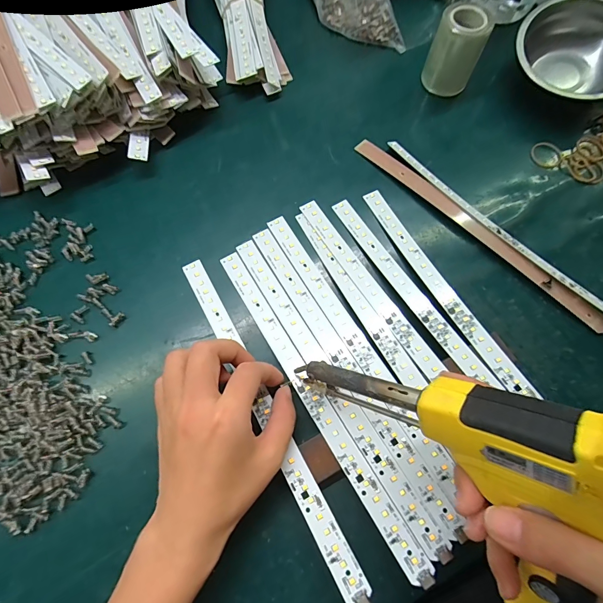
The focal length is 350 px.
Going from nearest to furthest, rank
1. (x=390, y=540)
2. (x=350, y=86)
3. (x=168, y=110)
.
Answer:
(x=390, y=540) → (x=168, y=110) → (x=350, y=86)

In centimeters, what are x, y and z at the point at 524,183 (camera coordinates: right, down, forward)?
(22.8, -12.1, 36.2)

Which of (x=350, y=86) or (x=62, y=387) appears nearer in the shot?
(x=62, y=387)

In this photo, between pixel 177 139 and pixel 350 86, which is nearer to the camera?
pixel 177 139

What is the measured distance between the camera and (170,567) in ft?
0.636

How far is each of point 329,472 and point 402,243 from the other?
21.0 centimetres

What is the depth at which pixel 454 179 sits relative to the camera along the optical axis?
365 millimetres

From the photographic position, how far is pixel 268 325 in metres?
0.298

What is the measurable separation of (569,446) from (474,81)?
418 mm

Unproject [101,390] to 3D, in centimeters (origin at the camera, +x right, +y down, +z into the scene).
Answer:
(-16.3, 7.3, 28.2)

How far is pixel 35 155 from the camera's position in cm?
32.4

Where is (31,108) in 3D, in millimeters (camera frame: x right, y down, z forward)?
(-222, -159, 293)

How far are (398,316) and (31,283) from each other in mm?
328

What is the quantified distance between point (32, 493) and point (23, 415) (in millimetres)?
59

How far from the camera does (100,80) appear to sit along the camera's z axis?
310 mm

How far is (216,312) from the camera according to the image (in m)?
0.305

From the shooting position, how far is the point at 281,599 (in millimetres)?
233

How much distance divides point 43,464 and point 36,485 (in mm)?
15

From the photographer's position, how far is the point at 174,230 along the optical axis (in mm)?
337

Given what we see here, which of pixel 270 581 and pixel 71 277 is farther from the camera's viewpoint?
pixel 71 277

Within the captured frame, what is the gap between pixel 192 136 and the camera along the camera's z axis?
0.373m

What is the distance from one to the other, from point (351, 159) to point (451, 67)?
0.149 meters

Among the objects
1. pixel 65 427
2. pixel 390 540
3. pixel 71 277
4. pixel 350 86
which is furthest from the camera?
pixel 350 86
